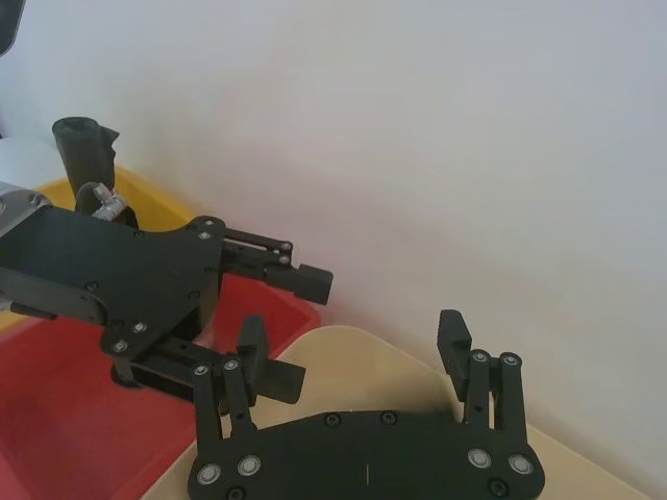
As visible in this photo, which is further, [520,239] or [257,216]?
[257,216]

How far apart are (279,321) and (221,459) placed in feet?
0.969

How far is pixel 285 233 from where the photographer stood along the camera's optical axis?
1.403 feet

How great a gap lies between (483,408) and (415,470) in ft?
0.107

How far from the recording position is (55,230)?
162 mm

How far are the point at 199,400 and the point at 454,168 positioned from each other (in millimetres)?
222

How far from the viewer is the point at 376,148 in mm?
312

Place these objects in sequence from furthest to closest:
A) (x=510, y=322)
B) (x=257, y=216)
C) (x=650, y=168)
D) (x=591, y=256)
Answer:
(x=257, y=216)
(x=510, y=322)
(x=591, y=256)
(x=650, y=168)

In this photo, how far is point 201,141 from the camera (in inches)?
17.31

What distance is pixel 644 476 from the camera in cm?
30.0

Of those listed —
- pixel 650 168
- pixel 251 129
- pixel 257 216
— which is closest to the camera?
pixel 650 168

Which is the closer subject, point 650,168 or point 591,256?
point 650,168

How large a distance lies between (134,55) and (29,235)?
364 millimetres

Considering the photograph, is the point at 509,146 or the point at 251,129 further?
the point at 251,129

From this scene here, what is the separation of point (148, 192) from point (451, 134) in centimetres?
34.8

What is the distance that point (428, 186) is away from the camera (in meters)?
0.302

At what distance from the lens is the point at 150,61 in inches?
16.95

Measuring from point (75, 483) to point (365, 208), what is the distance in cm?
30.8

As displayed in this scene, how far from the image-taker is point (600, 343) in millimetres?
274

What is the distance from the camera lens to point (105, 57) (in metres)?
0.475

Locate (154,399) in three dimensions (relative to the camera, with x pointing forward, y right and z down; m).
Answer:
(0.355, -0.158, 0.131)

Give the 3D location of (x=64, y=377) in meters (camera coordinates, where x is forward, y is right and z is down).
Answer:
(0.355, -0.238, 0.112)

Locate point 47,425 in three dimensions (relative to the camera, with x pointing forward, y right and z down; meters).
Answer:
(0.328, -0.233, 0.143)
